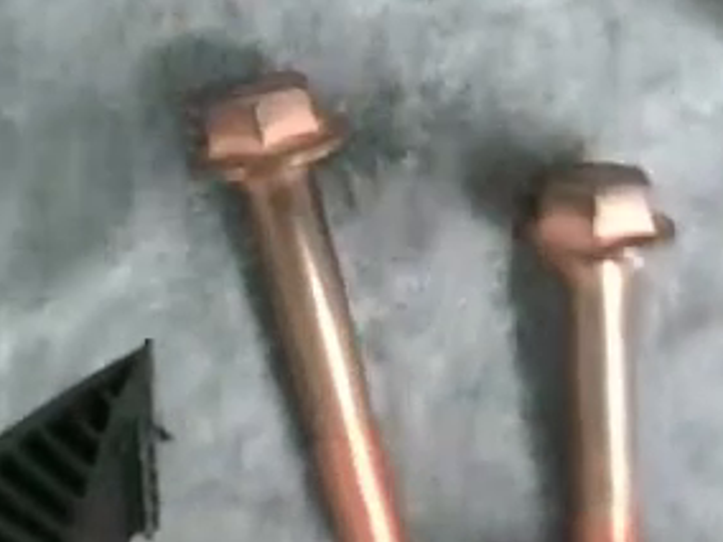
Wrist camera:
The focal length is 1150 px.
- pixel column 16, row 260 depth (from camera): 14.8cm
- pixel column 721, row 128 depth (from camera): 16.0cm
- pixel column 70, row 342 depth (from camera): 15.1cm
